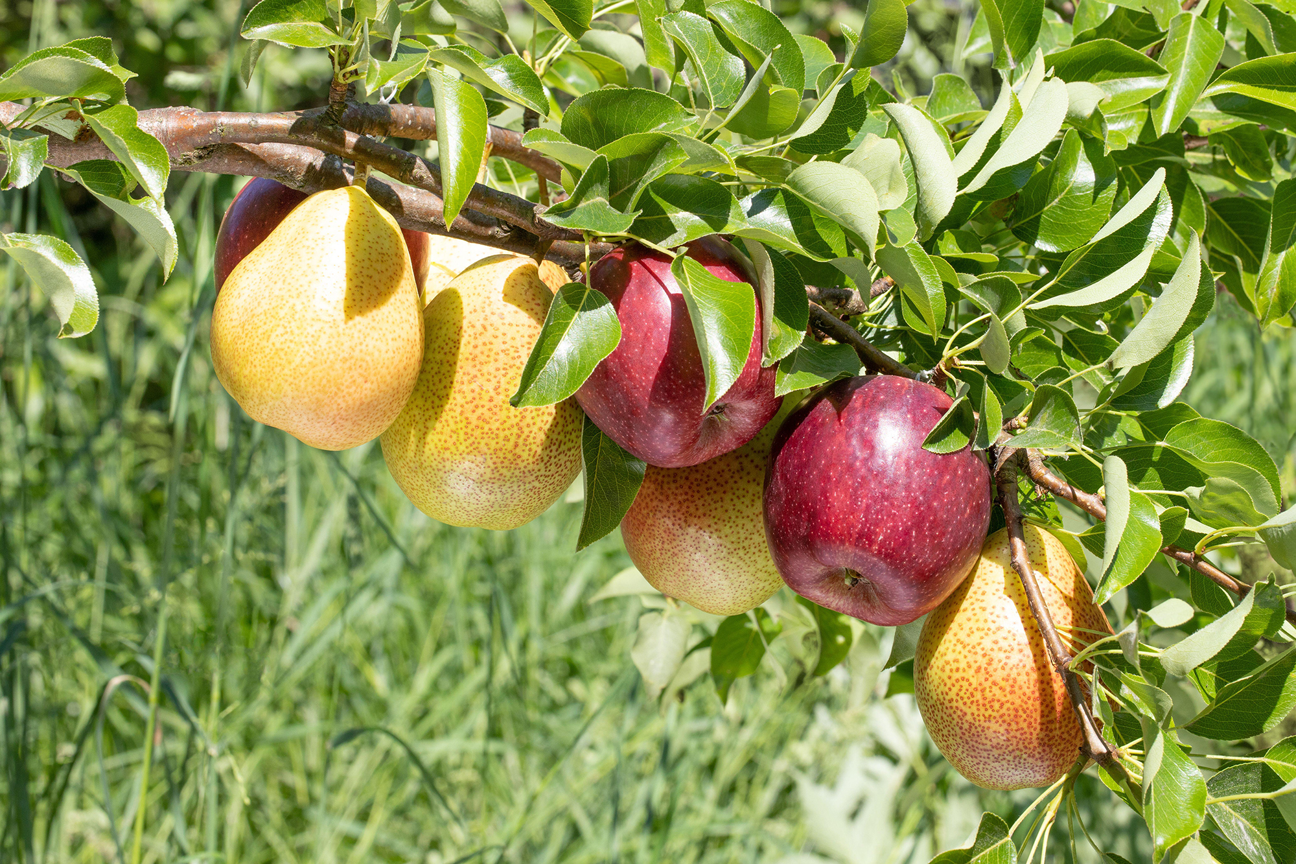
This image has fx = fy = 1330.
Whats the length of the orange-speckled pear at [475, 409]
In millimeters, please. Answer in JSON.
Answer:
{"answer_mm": 91}
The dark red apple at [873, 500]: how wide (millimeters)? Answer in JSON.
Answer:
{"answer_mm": 75}
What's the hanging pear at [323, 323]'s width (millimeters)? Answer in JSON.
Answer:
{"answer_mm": 65}
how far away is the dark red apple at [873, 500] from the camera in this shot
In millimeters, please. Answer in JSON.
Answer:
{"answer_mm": 402}
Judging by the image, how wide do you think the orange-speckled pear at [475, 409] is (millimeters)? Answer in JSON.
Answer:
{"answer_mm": 57}
